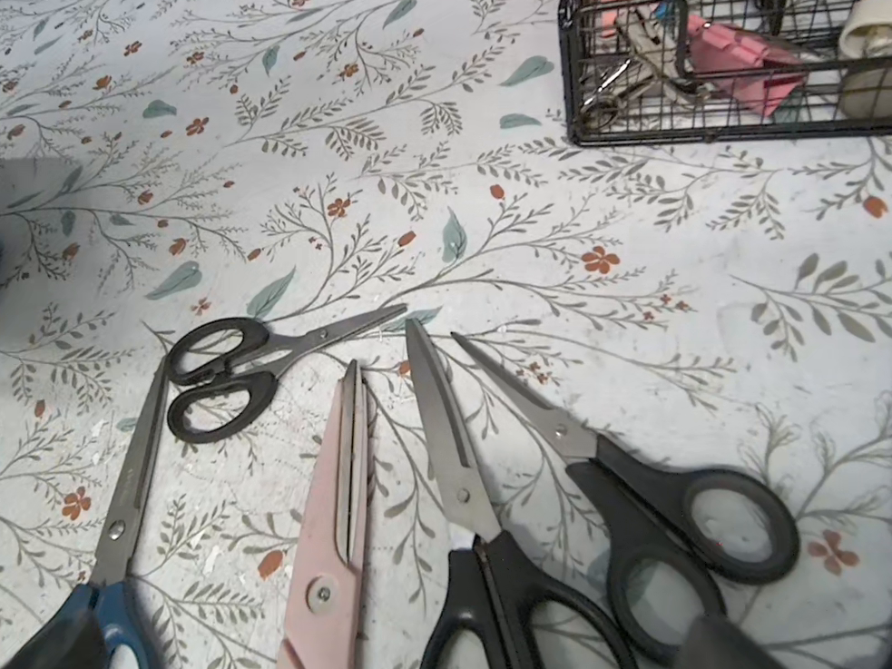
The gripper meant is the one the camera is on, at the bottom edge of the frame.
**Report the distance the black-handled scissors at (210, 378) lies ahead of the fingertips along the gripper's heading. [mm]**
185 mm

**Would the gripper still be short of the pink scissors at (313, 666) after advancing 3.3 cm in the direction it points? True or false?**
True

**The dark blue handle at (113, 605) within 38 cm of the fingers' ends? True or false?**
True

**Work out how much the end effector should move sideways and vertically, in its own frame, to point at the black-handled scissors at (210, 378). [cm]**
9.3 cm to the left / 7.5 cm down

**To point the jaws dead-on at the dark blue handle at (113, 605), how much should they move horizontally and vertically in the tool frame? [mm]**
113 mm to the left / 118 mm down

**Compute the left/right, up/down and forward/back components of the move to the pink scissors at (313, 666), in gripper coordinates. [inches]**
1.2 in to the left / 4.3 in down / 2.9 in forward

